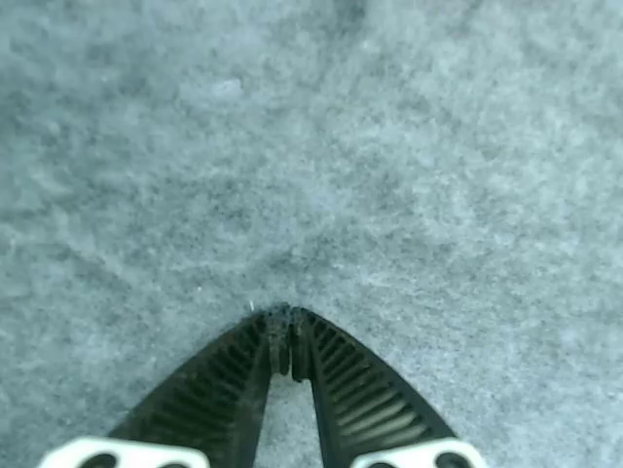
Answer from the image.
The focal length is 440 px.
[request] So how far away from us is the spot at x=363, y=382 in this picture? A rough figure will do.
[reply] 0.09 m from the camera.
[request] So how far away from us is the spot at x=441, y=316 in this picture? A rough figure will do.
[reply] 0.12 m from the camera.
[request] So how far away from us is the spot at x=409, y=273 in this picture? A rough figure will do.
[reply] 0.12 m from the camera.
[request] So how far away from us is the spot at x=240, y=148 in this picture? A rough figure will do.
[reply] 0.11 m from the camera.
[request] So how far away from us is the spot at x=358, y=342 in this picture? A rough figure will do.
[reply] 0.10 m from the camera.
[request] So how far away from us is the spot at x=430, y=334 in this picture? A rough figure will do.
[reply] 0.12 m from the camera.
